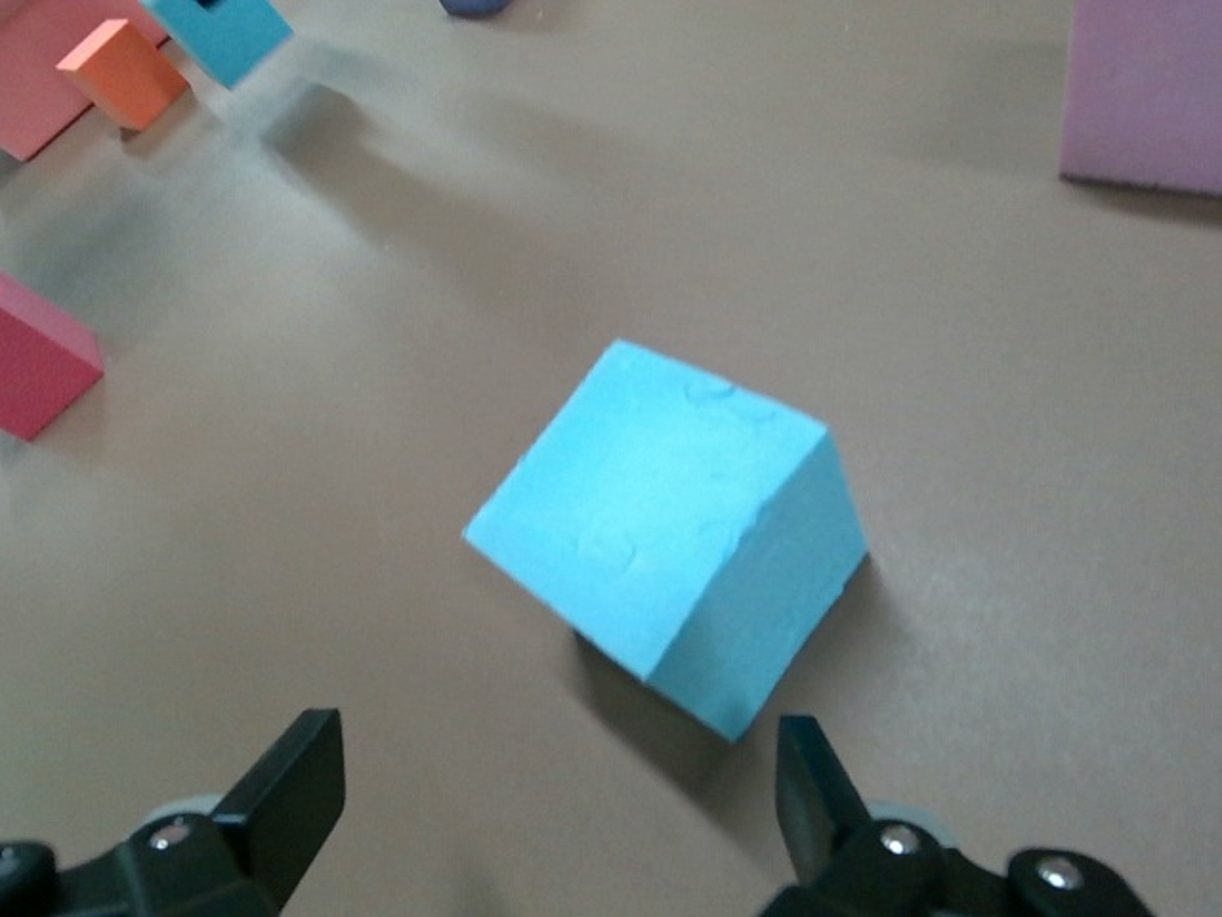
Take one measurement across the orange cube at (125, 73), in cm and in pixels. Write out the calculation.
Real span ≈ 7.1 cm
Edge pixels: (96, 103), (154, 45)
Apparent span = √((154 - 96)² + (103 - 45)²) = 82 px
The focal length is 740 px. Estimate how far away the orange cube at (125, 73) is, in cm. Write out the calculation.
Distance = focal length × real span / apparent span = 740 × 7.1 / 82 = 64.1 cm
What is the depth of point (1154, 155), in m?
0.20
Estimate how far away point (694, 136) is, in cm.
31.5
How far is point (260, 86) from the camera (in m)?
0.57
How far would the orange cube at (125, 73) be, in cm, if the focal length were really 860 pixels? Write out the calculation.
Distance = focal length × real span / apparent span = 860 × 7.1 / 82 = 74.5 cm
